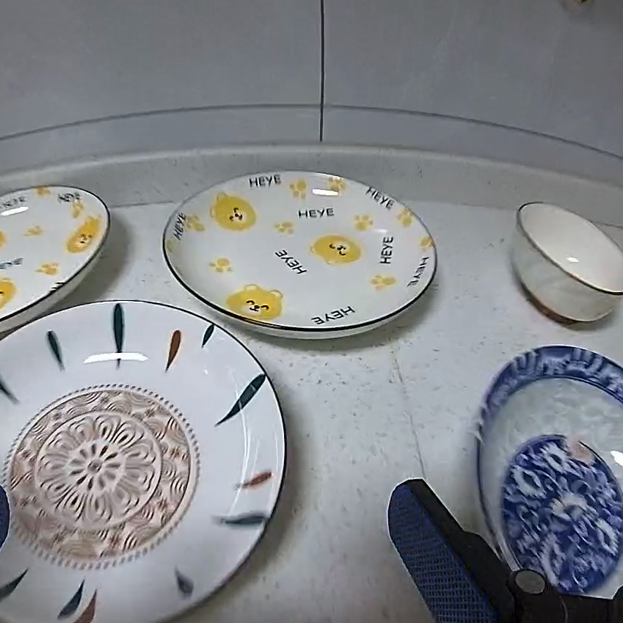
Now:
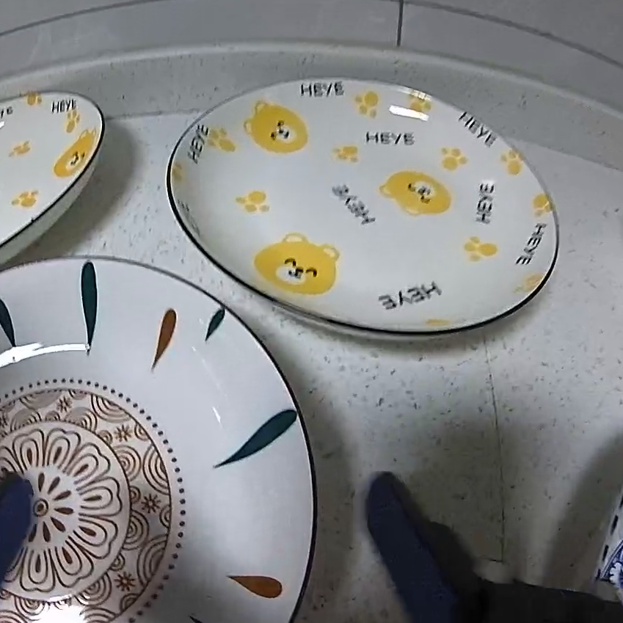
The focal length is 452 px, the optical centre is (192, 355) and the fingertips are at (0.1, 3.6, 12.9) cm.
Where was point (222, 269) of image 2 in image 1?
[208, 304]
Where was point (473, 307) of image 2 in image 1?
[377, 315]
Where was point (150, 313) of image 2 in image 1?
[162, 334]
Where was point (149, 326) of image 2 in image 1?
[162, 343]
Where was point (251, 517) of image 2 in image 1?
[244, 447]
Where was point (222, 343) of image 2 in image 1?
[213, 346]
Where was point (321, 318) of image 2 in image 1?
[276, 327]
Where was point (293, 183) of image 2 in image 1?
[247, 251]
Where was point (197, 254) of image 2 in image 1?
[189, 296]
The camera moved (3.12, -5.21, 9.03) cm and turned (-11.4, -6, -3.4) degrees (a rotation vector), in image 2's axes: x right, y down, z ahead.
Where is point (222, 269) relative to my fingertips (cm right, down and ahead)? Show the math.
Match in image 1: (208, 304)
Lens distortion: small
With the camera's turn undone = (208, 304) rotated by (11.4, 6, 3.4) degrees = (264, 211)
Parallax in y = 211 - 269 = -58 px
Pixels from centre = 211 - 355 = -144 px
Depth = (focal length * move down - pixels from centre * move ahead) / parallax = (452 * (-5.21) - (-144) * 9.03) / (-58) = (-2354.92 - (-1300.32)) / (-58) = -1054.6 / (-58) = 18.2 cm
Right of the camera = (x - centre x) * depth / focal length = (222 - 192) * 18.2 / 452 = 1.2 cm
Down from the camera = (y - centre y) * depth / focal length = (269 - 355) * 18.2 / 452 = -3.5 cm
From the fingertips = (right, down, depth) - fingertips = (1.2, -3.5, 18.2) - (0.1, 3.6, 12.9) = (1.1, -7.1, 5.3) cm
Between the fingers? no
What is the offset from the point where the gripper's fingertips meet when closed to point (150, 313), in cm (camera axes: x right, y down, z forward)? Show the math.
Match in image 1: (162, 334)
Lens distortion: small
With the camera's turn undone = (162, 334) rotated by (11.4, 6, 3.4) degrees = (213, 241)
Parallax in y = 241 - 313 = -72 px
Pixels from centre = 241 - 355 = -114 px
Depth = (focal length * move down - pixels from centre * move ahead) / parallax = (452 * (-5.21) - (-114) * 9.03) / (-72) = (-2354.92 - (-1029.42)) / (-72) = -1325.5 / (-72) = 18.4 cm
Right of the camera = (x - centre x) * depth / focal length = (150 - 192) * 18.4 / 452 = -1.7 cm
Down from the camera = (y - centre y) * depth / focal length = (313 - 355) * 18.4 / 452 = -1.7 cm
From the fingertips = (right, down, depth) - fingertips = (-1.7, -1.7, 18.4) - (0.1, 3.6, 12.9) = (-1.8, -5.3, 5.5) cm
Between the fingers? no
